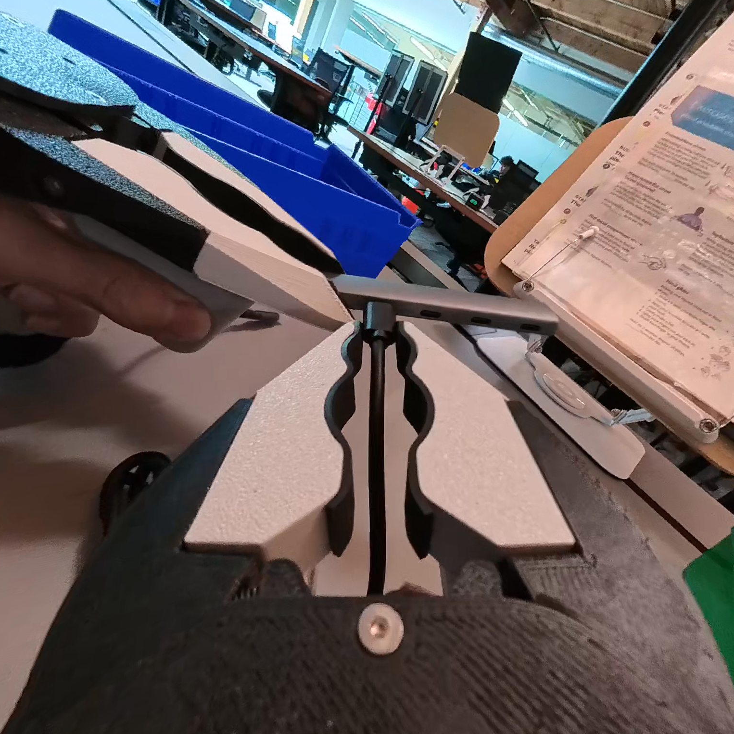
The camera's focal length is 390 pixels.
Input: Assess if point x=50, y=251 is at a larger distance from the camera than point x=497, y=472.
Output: yes
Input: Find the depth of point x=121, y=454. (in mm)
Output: 180
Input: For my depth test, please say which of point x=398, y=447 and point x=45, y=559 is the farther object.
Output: point x=398, y=447
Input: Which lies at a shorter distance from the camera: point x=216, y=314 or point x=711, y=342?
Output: point x=216, y=314
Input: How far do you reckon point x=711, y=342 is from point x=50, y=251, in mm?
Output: 454
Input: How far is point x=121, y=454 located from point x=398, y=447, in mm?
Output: 164
